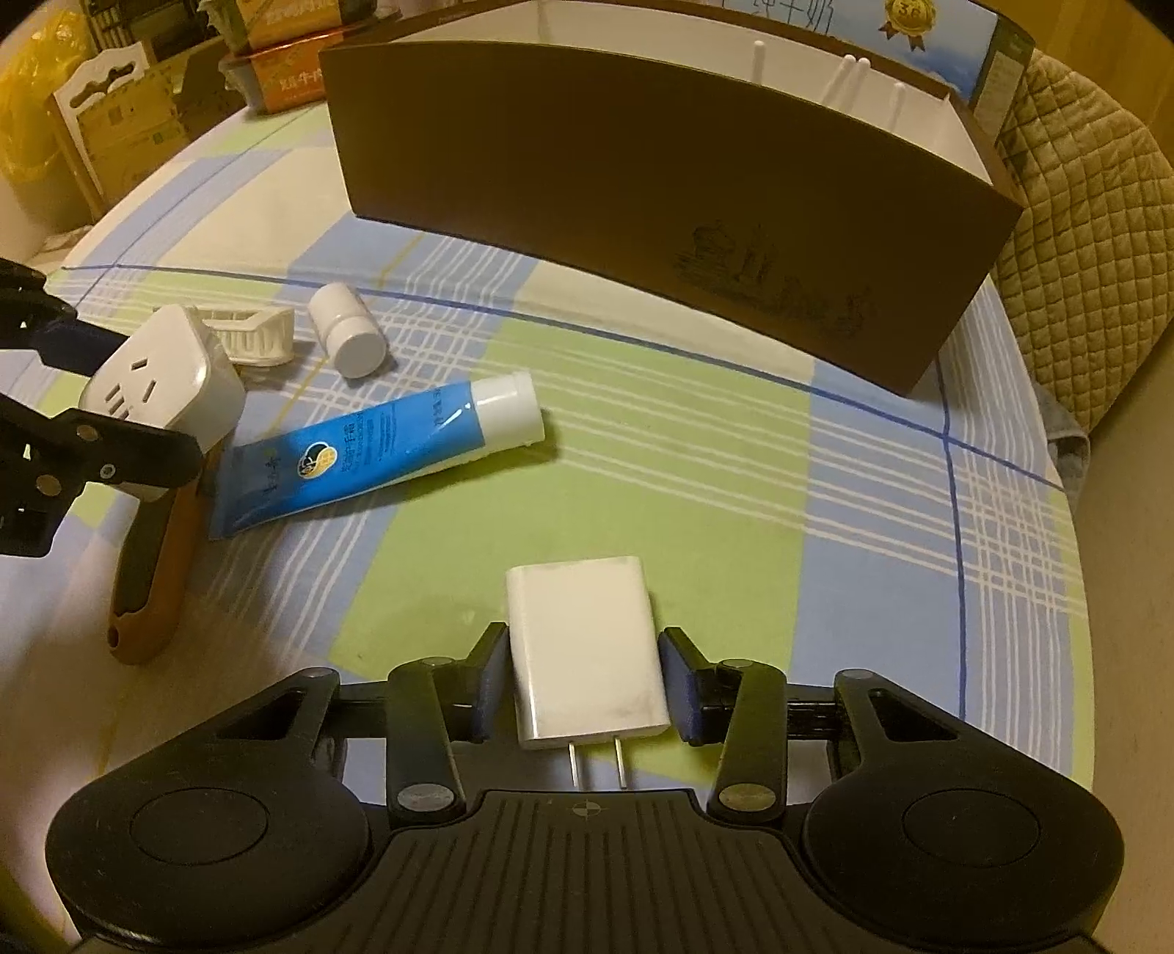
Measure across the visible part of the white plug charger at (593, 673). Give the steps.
True size ≈ 3.2 cm
Edge pixels: (516, 681), (660, 668)
Size in the image = √((660 − 516)² + (681 − 668)²) = 145 px
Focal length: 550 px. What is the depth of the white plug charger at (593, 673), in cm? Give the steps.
Distance from the camera = focal length × true size ÷ size in the image = 550 × 3.2 ÷ 145 = 12.1 cm
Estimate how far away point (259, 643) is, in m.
0.15
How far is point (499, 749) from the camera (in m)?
0.12
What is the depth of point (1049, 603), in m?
0.17
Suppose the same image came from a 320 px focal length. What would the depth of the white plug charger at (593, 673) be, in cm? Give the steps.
Distance from the camera = focal length × true size ÷ size in the image = 320 × 3.2 ÷ 145 = 7.1 cm
